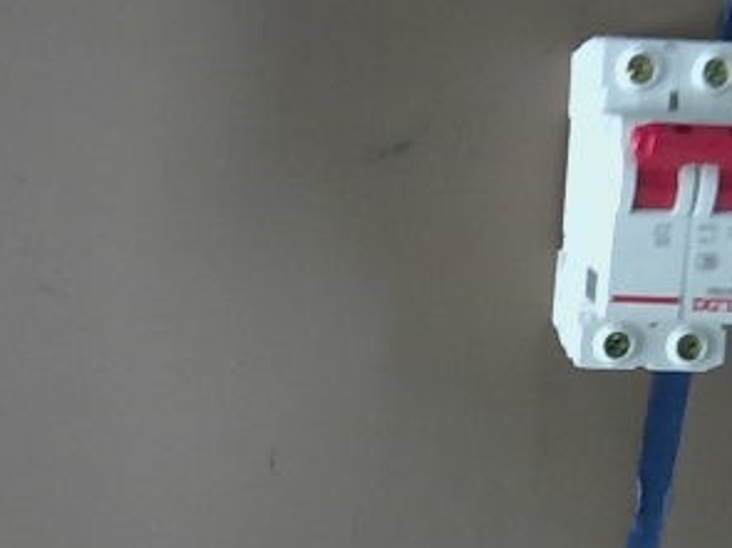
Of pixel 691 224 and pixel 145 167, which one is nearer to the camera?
pixel 691 224

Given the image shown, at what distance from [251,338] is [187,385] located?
0.022 m

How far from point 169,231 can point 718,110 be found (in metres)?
0.142

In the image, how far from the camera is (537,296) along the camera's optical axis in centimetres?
30.8

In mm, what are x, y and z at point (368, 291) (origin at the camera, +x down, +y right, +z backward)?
(5, 1, -308)

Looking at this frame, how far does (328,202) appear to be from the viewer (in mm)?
304

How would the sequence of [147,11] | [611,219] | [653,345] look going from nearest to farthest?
1. [611,219]
2. [653,345]
3. [147,11]

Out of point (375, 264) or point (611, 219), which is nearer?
point (611, 219)

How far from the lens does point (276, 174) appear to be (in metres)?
0.302

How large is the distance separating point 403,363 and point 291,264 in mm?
40

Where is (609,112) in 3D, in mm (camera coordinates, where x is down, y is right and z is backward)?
(-36, 54, -252)

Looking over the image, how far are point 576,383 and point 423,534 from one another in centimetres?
6.1

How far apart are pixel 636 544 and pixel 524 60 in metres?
0.139

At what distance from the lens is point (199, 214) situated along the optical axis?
0.304 metres

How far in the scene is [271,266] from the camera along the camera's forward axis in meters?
0.307

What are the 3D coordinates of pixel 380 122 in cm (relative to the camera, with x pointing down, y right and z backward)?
(-3.9, 0.4, -30.0)

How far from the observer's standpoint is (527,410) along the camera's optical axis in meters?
0.314

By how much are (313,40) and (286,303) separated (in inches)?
2.73

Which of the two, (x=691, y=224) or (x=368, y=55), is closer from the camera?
(x=691, y=224)

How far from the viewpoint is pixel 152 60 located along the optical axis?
0.975ft

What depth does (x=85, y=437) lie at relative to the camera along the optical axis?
1.038ft

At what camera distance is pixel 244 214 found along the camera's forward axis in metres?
0.304

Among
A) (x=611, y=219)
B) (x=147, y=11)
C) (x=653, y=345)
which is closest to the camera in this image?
(x=611, y=219)
